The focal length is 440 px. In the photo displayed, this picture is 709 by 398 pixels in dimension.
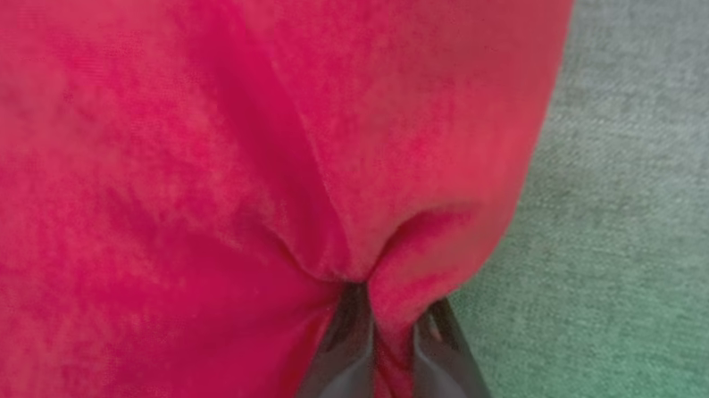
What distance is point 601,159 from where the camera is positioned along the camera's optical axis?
79 millimetres

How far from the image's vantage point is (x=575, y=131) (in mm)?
80

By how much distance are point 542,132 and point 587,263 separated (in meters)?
0.026

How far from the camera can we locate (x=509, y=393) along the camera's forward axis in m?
0.086

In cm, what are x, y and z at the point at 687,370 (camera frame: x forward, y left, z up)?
(7.7, -6.3, -3.2)

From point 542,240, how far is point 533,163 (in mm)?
15

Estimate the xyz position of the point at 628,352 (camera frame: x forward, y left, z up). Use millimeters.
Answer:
(80, -52, -29)

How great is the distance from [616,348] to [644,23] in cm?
6.1

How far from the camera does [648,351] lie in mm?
79

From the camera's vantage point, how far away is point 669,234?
0.077 m

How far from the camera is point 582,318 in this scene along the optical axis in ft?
0.268

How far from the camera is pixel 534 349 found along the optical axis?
3.32 inches

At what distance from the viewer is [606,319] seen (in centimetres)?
8.0

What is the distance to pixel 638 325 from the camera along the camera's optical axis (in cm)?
7.9

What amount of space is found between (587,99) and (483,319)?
0.153 feet

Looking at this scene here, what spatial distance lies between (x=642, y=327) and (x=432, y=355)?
0.140ft

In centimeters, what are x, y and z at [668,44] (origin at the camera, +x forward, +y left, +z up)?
(7.6, -5.7, 2.8)
